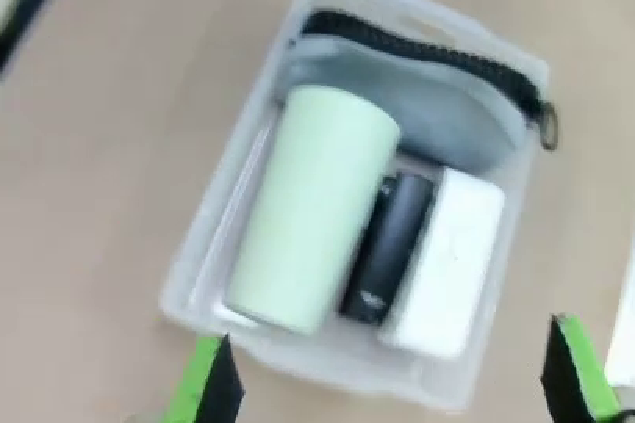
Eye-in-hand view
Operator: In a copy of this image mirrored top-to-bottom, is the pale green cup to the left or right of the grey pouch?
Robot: left
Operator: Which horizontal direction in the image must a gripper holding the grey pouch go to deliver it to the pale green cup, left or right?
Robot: left
